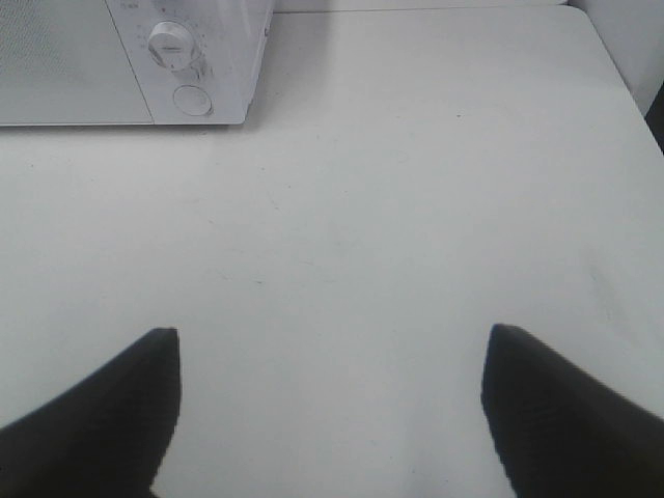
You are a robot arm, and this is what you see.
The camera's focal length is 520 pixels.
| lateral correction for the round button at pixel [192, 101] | left |
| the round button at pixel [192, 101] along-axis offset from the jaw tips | 41.4 centimetres |
